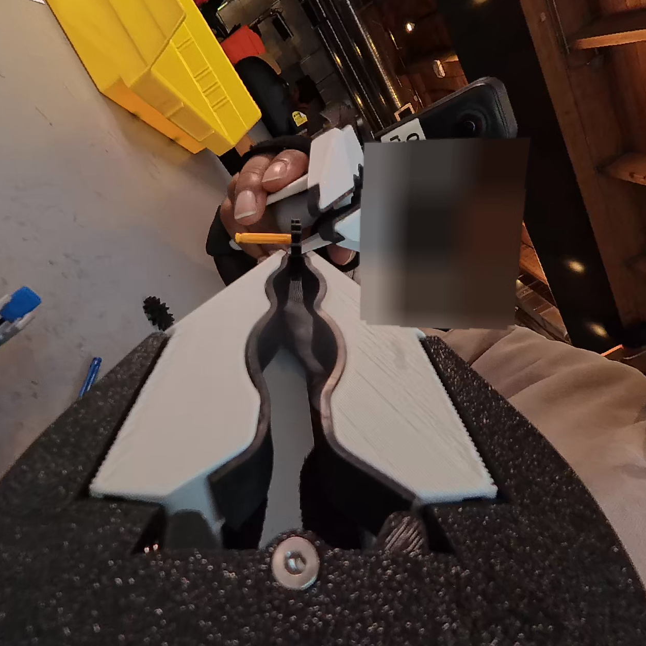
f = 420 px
distance from the orange rod near (263,238) to the small black connector near (295,233) (inches):
0.5
distance from camera to the point at (450,474) (inches):
2.7
viewer distance to the point at (610,171) (inches):
155.2
camera depth of the small black connector near (295,233) (inches):
5.8
the orange rod near (263,238) depth (from camera) (inches):
6.0
larger camera distance the point at (229,73) or the point at (205,221):
point at (229,73)
the point at (128,416) camera distance (inches):
3.0
measured depth of the point at (198,294) (inches):
12.5
